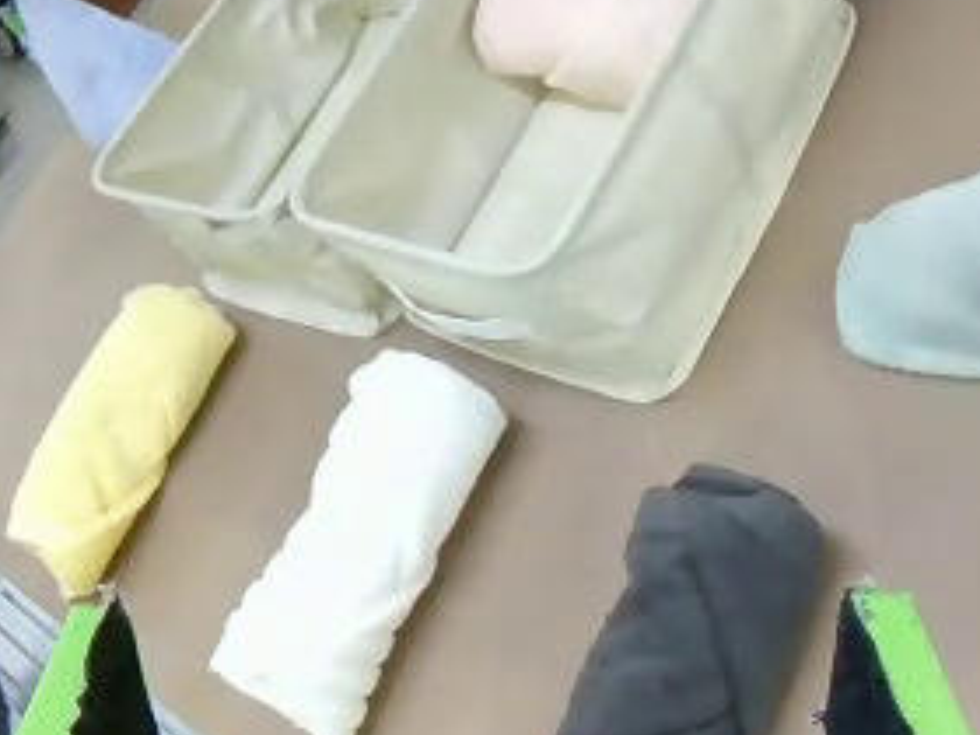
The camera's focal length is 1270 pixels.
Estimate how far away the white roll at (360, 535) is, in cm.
68.6
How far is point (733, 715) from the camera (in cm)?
51.9
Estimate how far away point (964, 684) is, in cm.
51.3
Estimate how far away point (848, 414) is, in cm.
61.9
